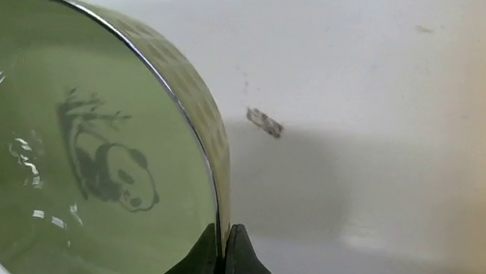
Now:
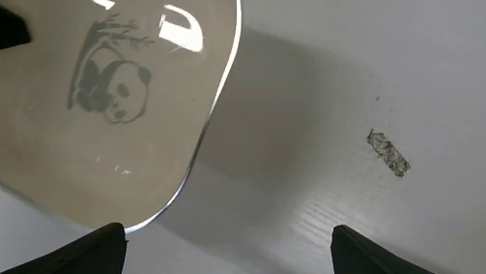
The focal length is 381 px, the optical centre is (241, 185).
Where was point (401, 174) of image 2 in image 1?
[278, 136]
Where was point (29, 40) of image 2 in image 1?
moved
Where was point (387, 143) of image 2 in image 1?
[263, 116]
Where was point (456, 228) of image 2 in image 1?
[328, 164]
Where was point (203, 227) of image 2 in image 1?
hidden
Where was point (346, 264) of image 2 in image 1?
on the gripper
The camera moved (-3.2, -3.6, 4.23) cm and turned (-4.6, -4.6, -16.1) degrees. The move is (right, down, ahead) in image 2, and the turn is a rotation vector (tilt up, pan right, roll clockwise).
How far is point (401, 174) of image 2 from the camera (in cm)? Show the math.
Match in image 1: (278, 136)
Lens distortion: small
Without the rotation = (278, 136) rotated by (4.6, 4.6, 16.1) degrees = (326, 121)
Parallax in x = 326 - 401 = -75 px
Pixels from centre = 326 - 241 = 85 px
Depth = (focal length * move right - pixels from centre * move ahead) / parallax = (381 * (-3.2) - 85 * 4.23) / (-75) = (-1219.2 - 359.55) / (-75) = -1578.75 / (-75) = 21.1 cm
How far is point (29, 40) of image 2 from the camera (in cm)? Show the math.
Match in image 1: it moved, so can't triangulate
Depth: about 20.4 cm
